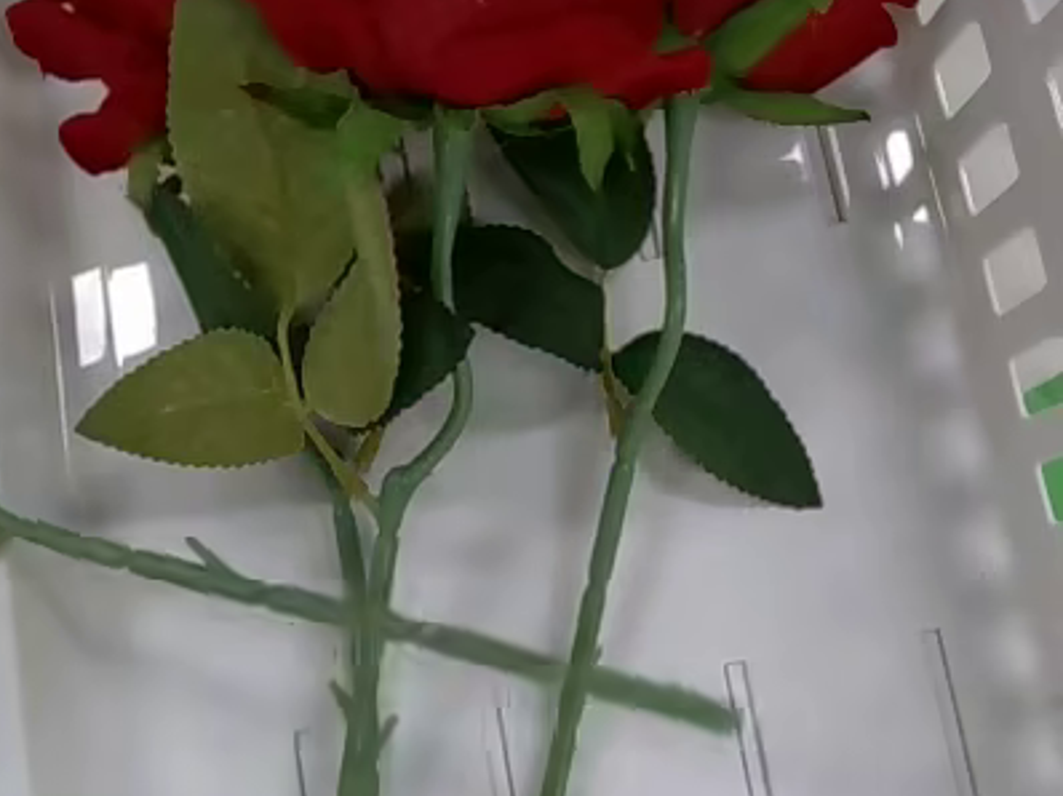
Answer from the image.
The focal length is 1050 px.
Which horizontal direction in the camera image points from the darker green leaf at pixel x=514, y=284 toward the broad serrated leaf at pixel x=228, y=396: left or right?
left

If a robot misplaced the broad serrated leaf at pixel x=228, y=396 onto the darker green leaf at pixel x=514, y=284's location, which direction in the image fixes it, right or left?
left

